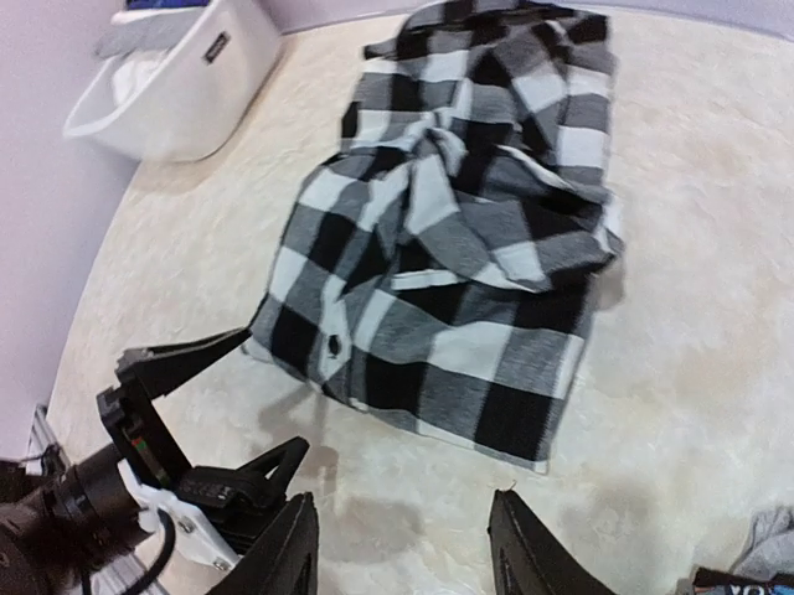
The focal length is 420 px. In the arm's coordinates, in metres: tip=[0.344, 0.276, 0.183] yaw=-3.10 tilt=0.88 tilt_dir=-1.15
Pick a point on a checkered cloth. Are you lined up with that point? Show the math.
Checkered cloth: pixel (444, 244)
Going straight down, the gripper lands at: (519, 469)
Offset right in the picture ≈ -0.022 m
Offset up in the picture ≈ 0.131 m
Picture right, in the arm's axes = (cos(yaw), sin(yaw)) = (cos(-3.10), sin(-3.10)) = (-0.999, -0.042)
Picture up, in the arm's axes = (-sin(yaw), cos(yaw)) = (0.042, -0.999)
Move = offset right × picture right + offset up × picture up = -0.022 × (-0.999, -0.042) + 0.131 × (0.042, -0.999) = (0.027, -0.130) m
New position = tip + move = (0.344, 0.276) + (0.027, -0.130) = (0.371, 0.146) m
Length of the move = √(0.027² + (-0.130)²) = 0.133 m
Lined up (within 0.02 m)? 0.133 ≥ 0.02, so no
